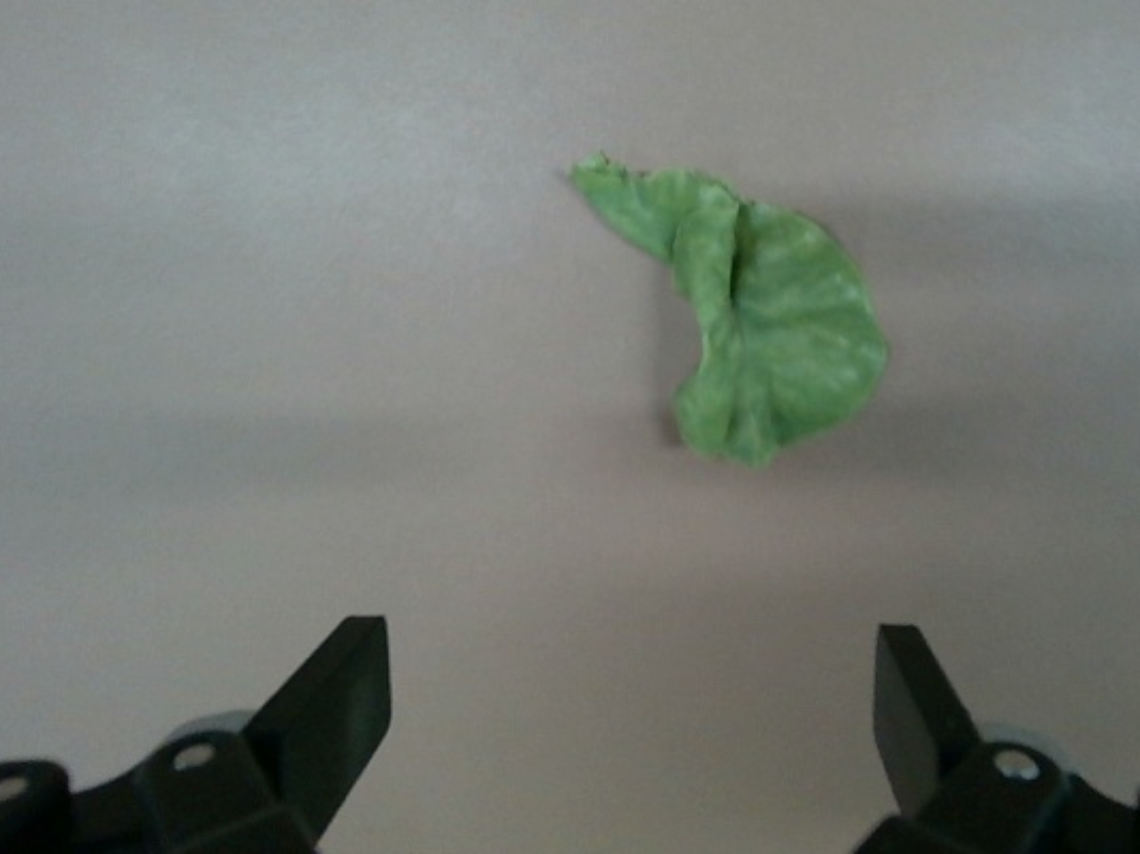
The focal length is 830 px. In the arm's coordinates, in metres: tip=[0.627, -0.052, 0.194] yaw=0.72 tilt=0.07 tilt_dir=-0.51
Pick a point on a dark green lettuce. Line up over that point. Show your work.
Dark green lettuce: pixel (795, 346)
Spot straight below the gripper: (650, 424)
Error right in the picture ~ 0.061 m
Error up in the picture ~ 0.034 m
Picture right, in the arm's axes = (cos(yaw), sin(yaw)) = (cos(0.72), sin(0.72)) = (0.752, 0.659)
Picture up, in the arm's axes = (-sin(yaw), cos(yaw)) = (-0.659, 0.752)
Move = error right * picture right + error up * picture up = 0.061 * (0.752, 0.659) + 0.034 * (-0.659, 0.752) = (0.023, 0.066) m
Goal = tip + move = (0.627, -0.052) + (0.023, 0.066) = (0.650, 0.014) m
Distance to move = sqrt(0.023**2 + 0.066**2) = 0.070 m
Lined up before moving (within 0.02 m)? 0.070 >= 0.02, so no
